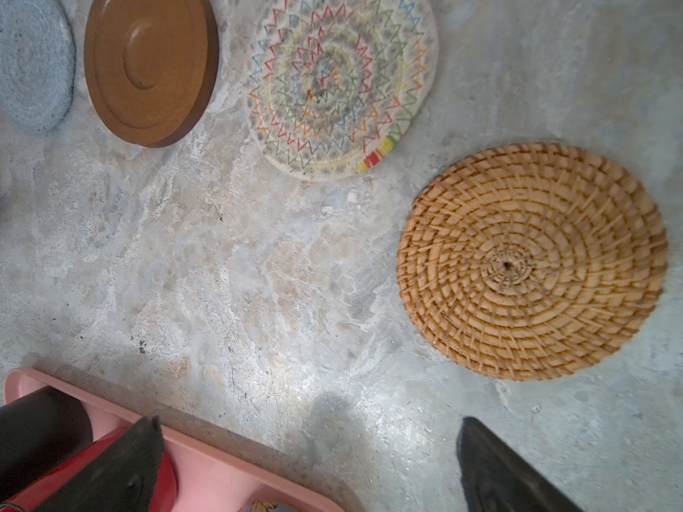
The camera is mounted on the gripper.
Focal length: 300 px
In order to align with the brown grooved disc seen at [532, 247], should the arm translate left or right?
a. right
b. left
a. right
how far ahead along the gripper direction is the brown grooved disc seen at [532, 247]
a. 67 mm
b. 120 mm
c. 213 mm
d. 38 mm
a. 67 mm
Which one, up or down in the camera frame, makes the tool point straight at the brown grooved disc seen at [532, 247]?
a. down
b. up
b. up
